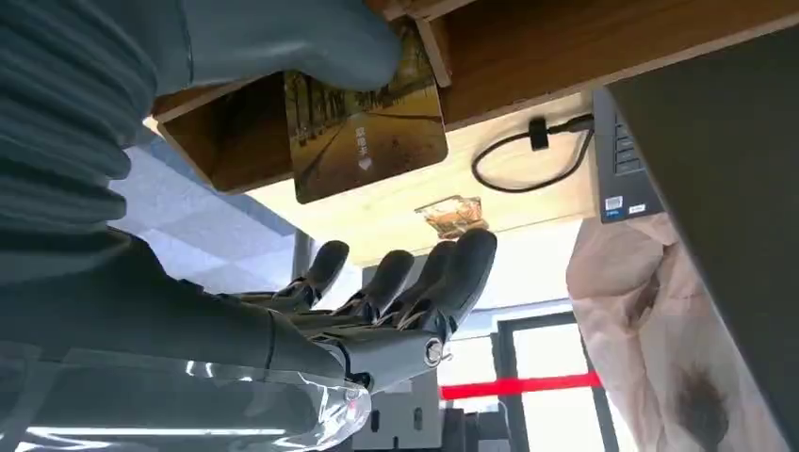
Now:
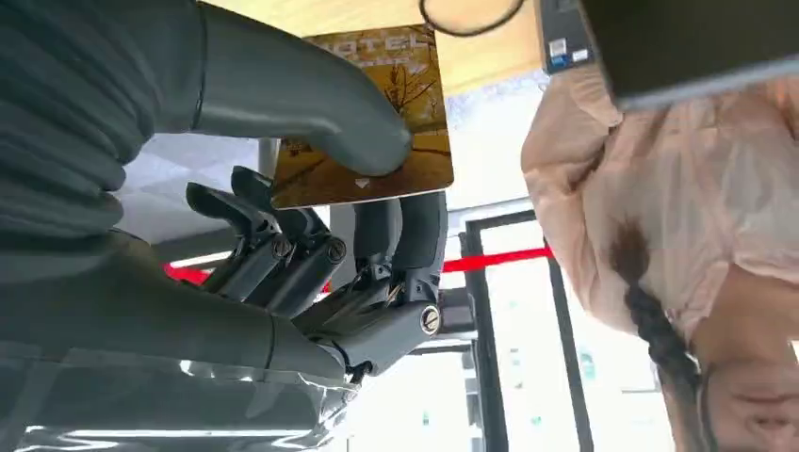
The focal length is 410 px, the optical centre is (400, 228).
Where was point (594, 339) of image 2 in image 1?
out of view
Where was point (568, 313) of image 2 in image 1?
[613, 431]
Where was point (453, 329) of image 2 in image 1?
out of view
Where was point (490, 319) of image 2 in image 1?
[524, 433]
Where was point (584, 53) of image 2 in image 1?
[642, 207]
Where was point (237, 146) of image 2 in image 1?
[272, 238]
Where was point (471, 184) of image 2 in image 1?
[506, 286]
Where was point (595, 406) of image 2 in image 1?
out of view
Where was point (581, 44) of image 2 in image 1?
[639, 199]
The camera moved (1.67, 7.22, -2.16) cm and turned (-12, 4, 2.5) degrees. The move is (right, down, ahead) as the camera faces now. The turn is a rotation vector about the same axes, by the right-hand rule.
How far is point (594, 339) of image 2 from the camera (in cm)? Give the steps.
Same point in image 1: out of view, so can't triangulate
Estimated depth ≈ 303.5 cm
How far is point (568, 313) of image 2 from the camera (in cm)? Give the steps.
Same point in image 1: (613, 431)
Lens distortion: small
Corrected for the turn = (613, 431) rotated by (12, -4, -2.5) degrees = (570, 321)
Disparity in y = 321 − 313 = 8 px, too small to triangulate
Estimated depth ≈ 310.6 cm
